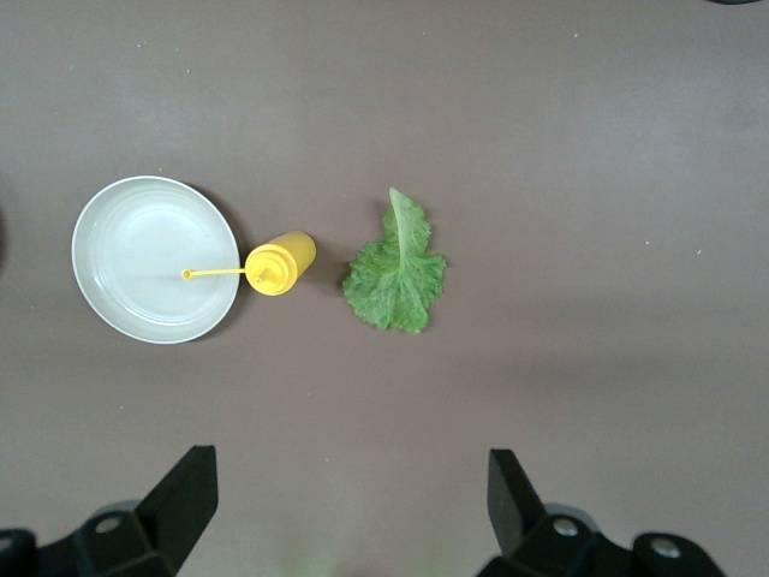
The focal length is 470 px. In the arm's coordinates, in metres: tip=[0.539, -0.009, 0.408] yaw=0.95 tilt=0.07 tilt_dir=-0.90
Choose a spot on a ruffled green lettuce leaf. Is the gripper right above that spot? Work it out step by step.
Ruffled green lettuce leaf: pixel (395, 271)
Going straight down, the gripper lands at: (381, 280)
Error right in the picture ≈ 0.018 m
Error up in the picture ≈ 0.011 m
Picture right, in the arm's axes = (cos(yaw), sin(yaw)) = (cos(0.95), sin(0.95)) = (0.582, 0.813)
Picture up, in the arm's axes = (-sin(yaw), cos(yaw)) = (-0.813, 0.582)
Move = error right · picture right + error up · picture up = 0.018 · (0.582, 0.813) + 0.011 · (-0.813, 0.582) = (0.002, 0.021) m
Target = tip + move = (0.539, -0.009) + (0.002, 0.021) = (0.541, 0.012) m
Length of the move = √(0.002² + 0.021²) = 0.021 m
Lined up (within 0.02 m)? 0.021 ≥ 0.02, so no
